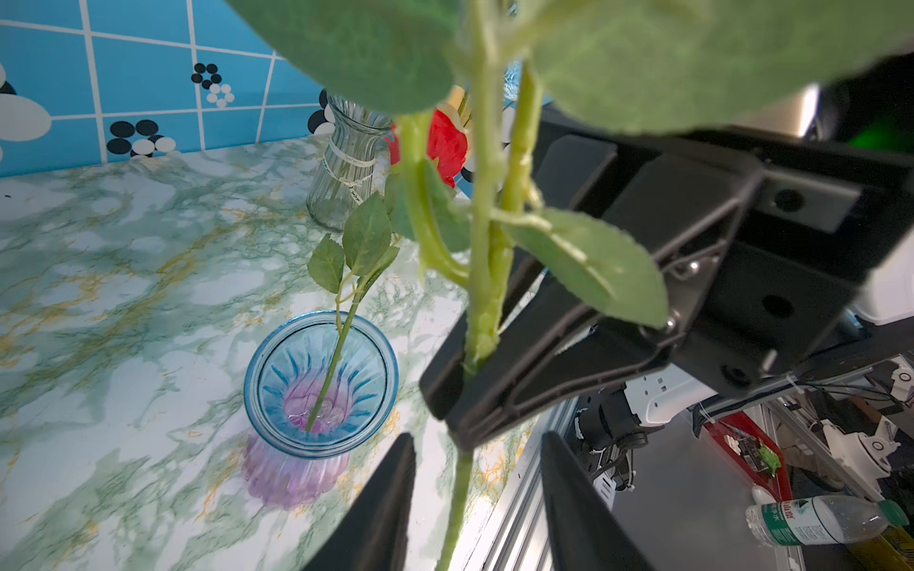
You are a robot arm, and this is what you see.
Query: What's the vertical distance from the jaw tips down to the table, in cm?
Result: 37.1
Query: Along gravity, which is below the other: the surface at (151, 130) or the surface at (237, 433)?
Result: surface at (237, 433)
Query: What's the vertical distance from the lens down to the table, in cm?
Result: 46.3
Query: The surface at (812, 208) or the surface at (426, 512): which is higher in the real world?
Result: surface at (812, 208)
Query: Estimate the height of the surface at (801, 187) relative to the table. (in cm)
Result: 46.2
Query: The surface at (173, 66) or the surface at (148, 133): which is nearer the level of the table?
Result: surface at (148, 133)
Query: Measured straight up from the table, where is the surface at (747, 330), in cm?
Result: 42.8
